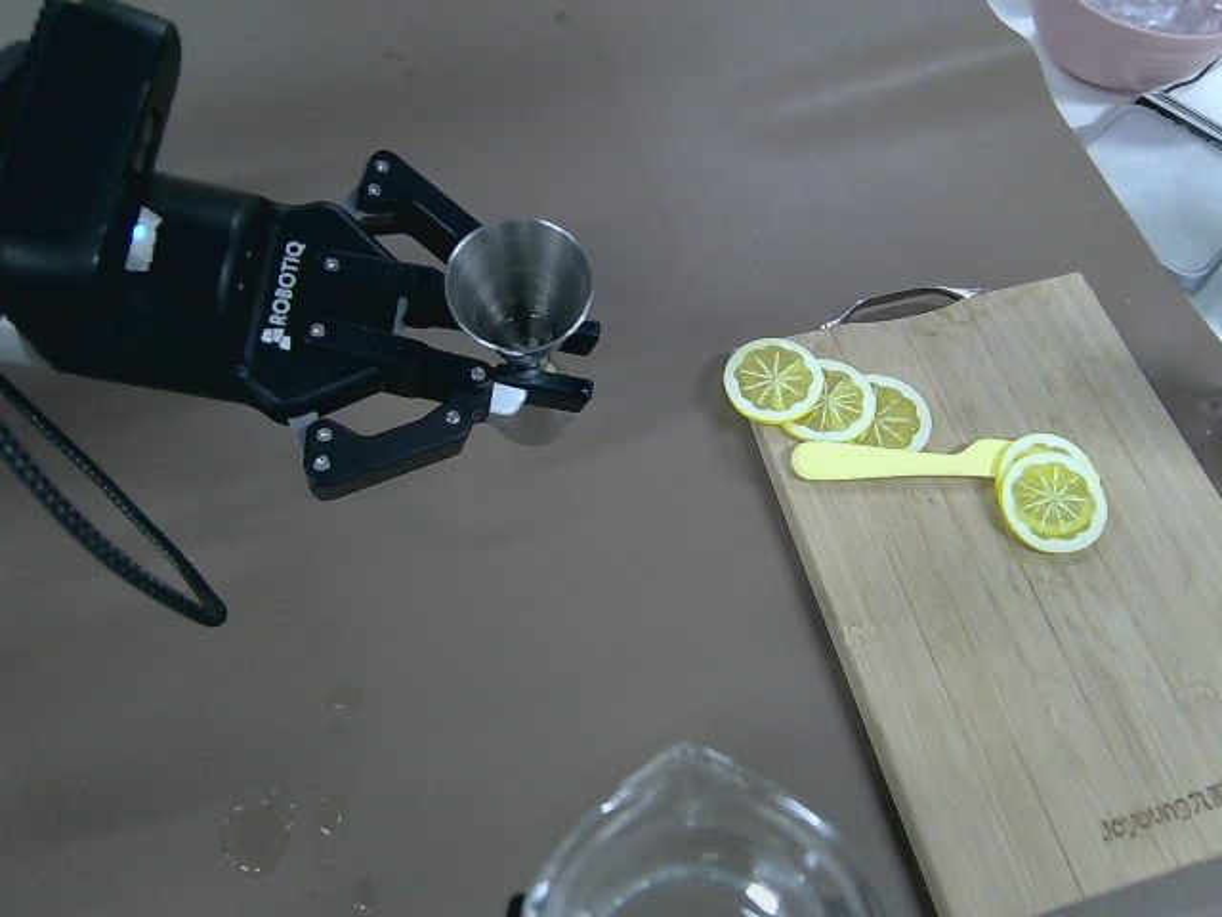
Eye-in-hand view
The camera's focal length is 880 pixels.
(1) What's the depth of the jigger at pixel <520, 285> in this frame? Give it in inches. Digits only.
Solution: 12.3
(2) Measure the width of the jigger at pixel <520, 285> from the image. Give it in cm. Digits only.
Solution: 4.7
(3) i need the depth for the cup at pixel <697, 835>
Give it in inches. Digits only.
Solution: 16.8
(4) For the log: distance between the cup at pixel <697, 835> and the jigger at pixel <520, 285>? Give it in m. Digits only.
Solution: 0.279
